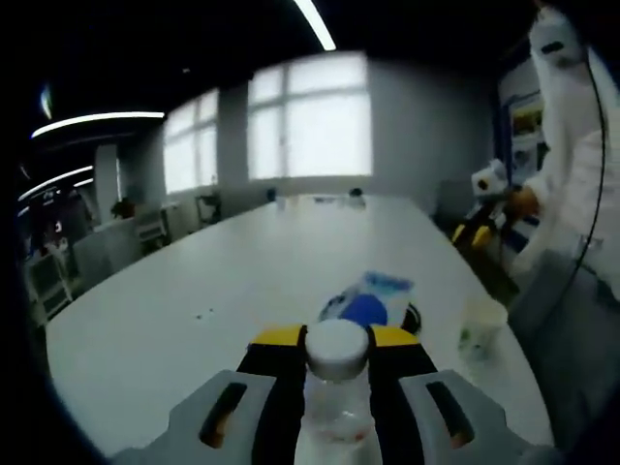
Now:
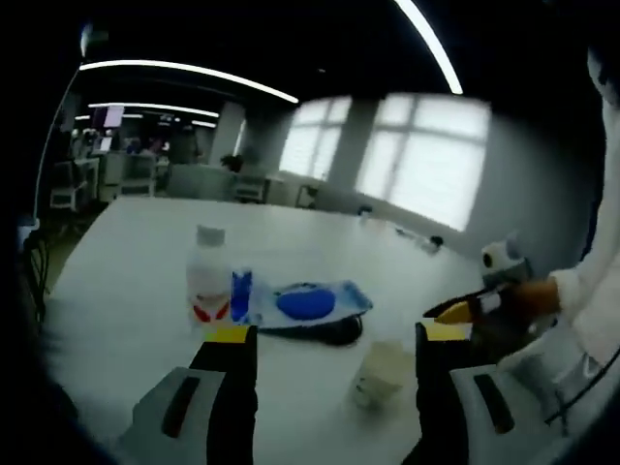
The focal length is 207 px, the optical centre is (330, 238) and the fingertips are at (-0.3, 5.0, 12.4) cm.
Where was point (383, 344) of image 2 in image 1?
[471, 297]
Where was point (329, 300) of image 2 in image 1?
[374, 302]
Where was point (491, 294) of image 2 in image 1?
[498, 213]
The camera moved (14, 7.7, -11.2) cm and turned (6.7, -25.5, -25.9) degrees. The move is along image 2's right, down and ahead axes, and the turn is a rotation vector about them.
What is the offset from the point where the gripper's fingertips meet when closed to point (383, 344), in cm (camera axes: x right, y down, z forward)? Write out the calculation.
Match in image 1: (471, 297)
Lens distortion: too large to triangulate
Depth by eye ~ 23.2 cm
Right of the camera ~ 6.7 cm
Down from the camera ~ 13.5 cm
From the fingertips = (right, down, depth) - fingertips = (6.7, 13.5, 23.2) - (-0.3, 5.0, 12.4) = (7.0, 8.5, 10.8) cm
Between the fingers? no
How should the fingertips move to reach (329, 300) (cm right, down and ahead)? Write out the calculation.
Match in image 1: (374, 302)
Lens distortion: small
Corrected for the turn = (374, 302) rotated by (-6.7, 25.5, 25.9) degrees = (439, 385)
Parallax in x = 439 - 329 = 110 px
Pixels from centre = 439 - 330 = 109 px
Depth = (focal length * move right - pixels from centre * move ahead) / parallax = (207 * 14 - 109 * (-11.2)) / 110 = (2898 - (-1220.8)) / 110 = 4118.8 / 110 = 37.4 cm
Right of the camera ~ -0.1 cm
Down from the camera ~ 11.7 cm
From the fingertips = (right, down, depth) - fingertips = (-0.1, 11.7, 37.4) - (-0.3, 5.0, 12.4) = (0.2, 6.7, 25.0) cm
Between the fingers? no
